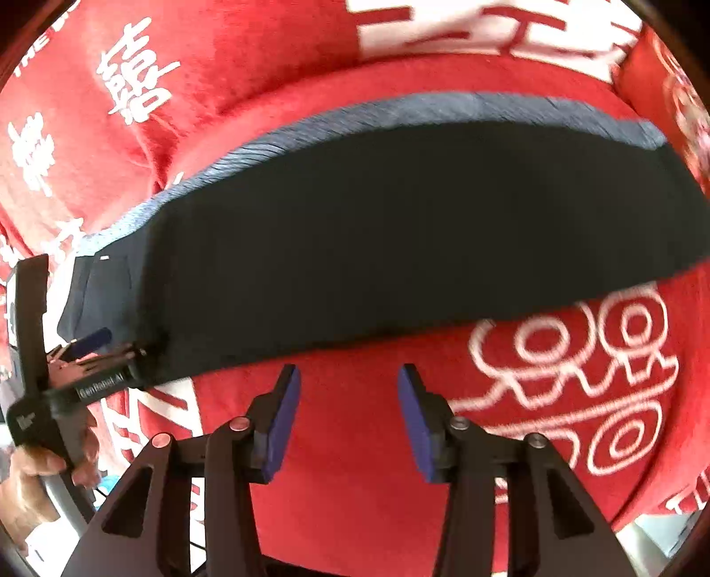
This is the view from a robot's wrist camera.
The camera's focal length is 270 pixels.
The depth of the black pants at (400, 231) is 14.8 centimeters.
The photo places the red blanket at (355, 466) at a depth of 13.7 centimeters.
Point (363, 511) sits 13.0 centimeters from the camera.
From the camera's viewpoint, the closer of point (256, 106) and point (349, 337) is point (349, 337).
